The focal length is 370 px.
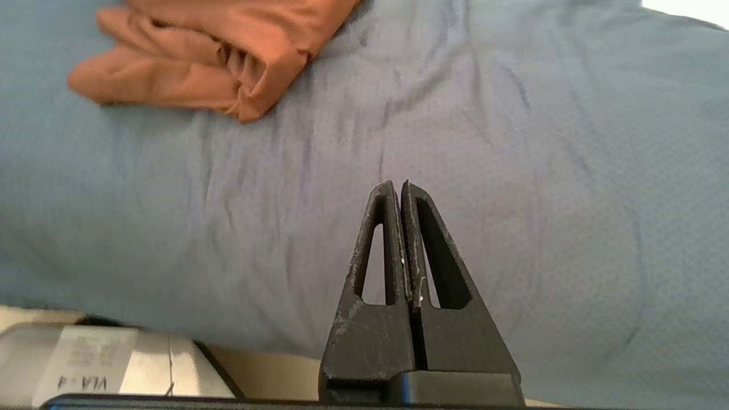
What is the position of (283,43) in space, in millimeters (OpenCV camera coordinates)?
(-55, -110, 246)

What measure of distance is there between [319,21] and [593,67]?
0.755 ft

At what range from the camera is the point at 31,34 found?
0.956ft

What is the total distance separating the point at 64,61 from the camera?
0.286 meters

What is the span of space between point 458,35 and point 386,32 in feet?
0.206

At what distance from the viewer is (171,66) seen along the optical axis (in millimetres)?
250

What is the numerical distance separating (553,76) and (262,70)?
23.0cm

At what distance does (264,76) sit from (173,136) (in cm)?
7.6

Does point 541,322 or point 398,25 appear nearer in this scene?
point 541,322

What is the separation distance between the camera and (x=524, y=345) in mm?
222

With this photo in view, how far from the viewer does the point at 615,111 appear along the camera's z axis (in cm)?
28.3

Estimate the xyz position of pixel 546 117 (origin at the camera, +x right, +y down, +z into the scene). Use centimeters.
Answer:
(13.8, -6.7, 27.3)

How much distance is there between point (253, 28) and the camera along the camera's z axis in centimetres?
24.6

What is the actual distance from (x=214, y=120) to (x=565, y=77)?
27.6 centimetres

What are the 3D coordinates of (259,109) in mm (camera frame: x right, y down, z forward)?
(-72, -67, 250)

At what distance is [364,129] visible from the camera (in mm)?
257

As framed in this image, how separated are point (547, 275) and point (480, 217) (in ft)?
0.178

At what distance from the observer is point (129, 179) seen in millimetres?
257

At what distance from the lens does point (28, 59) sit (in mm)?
286
